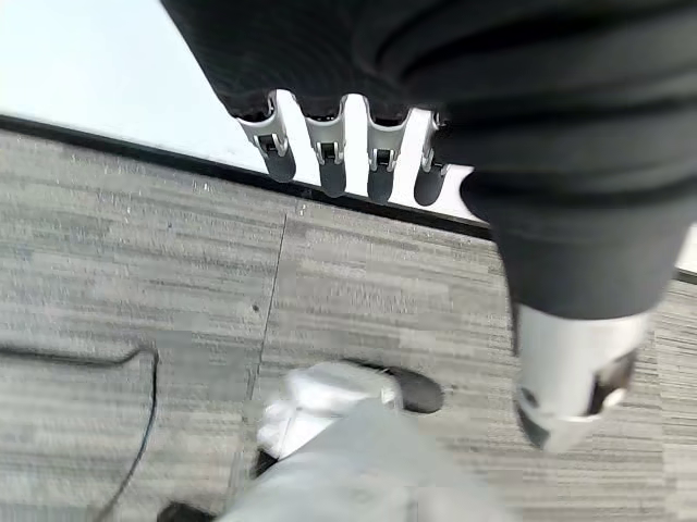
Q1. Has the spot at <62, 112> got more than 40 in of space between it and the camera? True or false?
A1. False

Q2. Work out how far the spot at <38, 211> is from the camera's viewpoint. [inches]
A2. Around 22.0 in.

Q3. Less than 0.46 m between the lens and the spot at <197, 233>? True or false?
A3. False

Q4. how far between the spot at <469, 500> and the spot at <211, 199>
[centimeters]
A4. Somewhere around 60.6 cm.

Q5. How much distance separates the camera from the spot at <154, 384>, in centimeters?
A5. It's roughly 54.7 cm from the lens.

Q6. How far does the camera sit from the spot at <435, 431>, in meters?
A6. I'd say 0.644 m.

